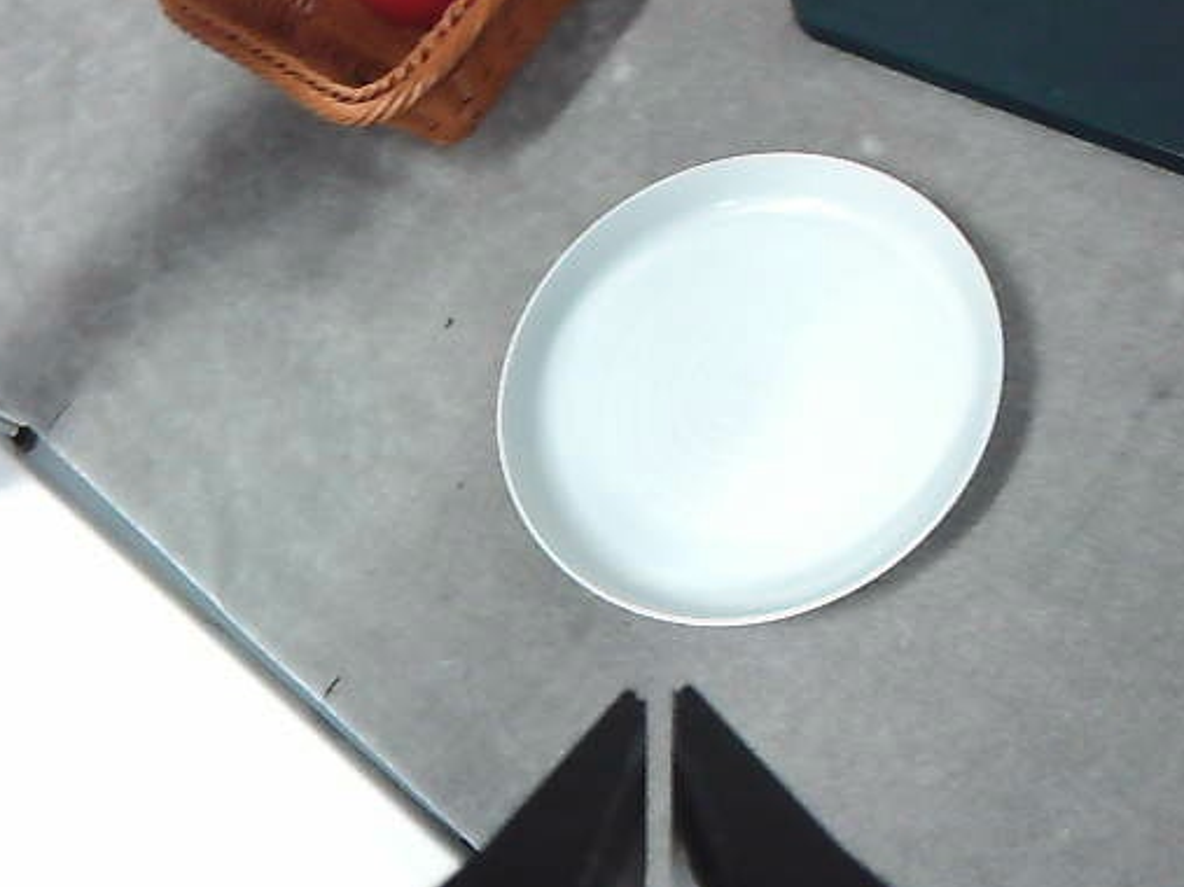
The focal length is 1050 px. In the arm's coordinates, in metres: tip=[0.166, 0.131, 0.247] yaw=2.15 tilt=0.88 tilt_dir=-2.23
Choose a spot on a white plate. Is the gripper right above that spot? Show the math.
White plate: pixel (753, 379)
Going straight down, the gripper lands at: (929, 882)
Error right in the picture ≈ -0.044 m
Error up in the picture ≈ 0.174 m
Picture right, in the arm's axes = (cos(yaw), sin(yaw)) = (cos(2.15), sin(2.15)) = (-0.547, 0.837)
Picture up, in the arm's axes = (-sin(yaw), cos(yaw)) = (-0.837, -0.547)
Move = error right × picture right + error up × picture up = -0.044 × (-0.547, 0.837) + 0.174 × (-0.837, -0.547) = (-0.122, -0.132) m
Goal = tip + move = (0.166, 0.131) + (-0.122, -0.132) = (0.044, -0.001) m
Length of the move = √((-0.122)² + (-0.132)²) = 0.180 m
Lined up (within 0.02 m)? 0.180 ≥ 0.02, so no
